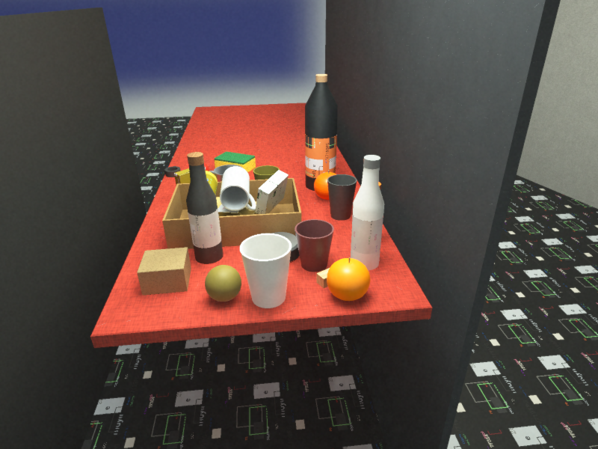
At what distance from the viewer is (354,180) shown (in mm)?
1026

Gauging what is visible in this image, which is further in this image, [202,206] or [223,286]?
[202,206]

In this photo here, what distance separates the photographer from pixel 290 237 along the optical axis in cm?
90.6

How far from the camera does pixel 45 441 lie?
1192mm

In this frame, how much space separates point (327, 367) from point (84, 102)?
4.641ft

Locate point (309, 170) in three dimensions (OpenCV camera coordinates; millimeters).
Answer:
(31, -153, 1182)

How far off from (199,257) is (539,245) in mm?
2292

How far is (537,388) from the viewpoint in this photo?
1.595 m

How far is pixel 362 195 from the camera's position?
0.790m

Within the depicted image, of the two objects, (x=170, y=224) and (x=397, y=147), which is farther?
(x=397, y=147)

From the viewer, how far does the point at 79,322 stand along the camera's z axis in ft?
4.781

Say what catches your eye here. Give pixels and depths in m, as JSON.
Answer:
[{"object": "box", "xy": [164, 271], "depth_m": 0.774}, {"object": "cup", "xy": [267, 272], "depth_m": 0.705}, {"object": "bottle", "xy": [320, 132], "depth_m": 1.116}]

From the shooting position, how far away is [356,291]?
734mm

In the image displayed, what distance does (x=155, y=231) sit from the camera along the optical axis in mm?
1009

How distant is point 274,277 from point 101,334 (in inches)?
12.07

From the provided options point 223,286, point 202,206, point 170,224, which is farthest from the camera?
point 170,224

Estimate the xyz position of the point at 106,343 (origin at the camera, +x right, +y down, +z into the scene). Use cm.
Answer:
(-32.8, 20.2, 71.3)

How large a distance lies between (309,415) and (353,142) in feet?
3.333
